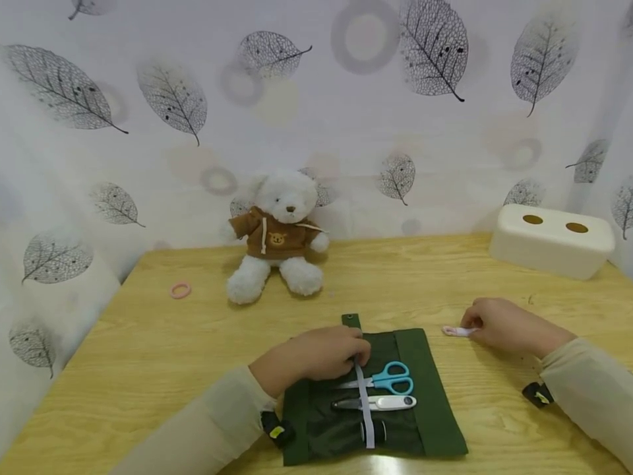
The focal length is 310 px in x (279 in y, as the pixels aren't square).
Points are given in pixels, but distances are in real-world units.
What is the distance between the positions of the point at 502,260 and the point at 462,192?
17.4cm

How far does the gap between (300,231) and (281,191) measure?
103mm

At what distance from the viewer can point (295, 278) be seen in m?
0.57

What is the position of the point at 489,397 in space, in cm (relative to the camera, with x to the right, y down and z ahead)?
(23.8, 24.4, 42.6)

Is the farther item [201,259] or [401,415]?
[201,259]

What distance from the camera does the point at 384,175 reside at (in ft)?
2.04

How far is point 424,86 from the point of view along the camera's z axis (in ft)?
1.65

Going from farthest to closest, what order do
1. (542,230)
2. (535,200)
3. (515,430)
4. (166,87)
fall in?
(535,200) → (542,230) → (166,87) → (515,430)

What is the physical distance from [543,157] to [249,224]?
57.7 centimetres

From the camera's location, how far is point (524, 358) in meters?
0.46

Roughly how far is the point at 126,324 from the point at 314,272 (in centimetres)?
36.8

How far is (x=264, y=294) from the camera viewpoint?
611 mm

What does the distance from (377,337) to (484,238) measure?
377 mm

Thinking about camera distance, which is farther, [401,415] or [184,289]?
[184,289]

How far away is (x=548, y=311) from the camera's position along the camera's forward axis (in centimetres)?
52.6

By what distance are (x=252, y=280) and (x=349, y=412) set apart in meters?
0.29

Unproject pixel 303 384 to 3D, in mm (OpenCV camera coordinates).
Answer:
(-19, 239, 458)

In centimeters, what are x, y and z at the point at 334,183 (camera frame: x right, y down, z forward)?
(3.7, -12.6, 65.3)

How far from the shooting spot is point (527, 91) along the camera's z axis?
504mm

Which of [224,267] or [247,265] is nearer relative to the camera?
[247,265]

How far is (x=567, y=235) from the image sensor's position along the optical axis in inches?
22.10

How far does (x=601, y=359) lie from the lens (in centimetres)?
33.8

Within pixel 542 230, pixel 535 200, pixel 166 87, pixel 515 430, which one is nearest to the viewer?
pixel 515 430
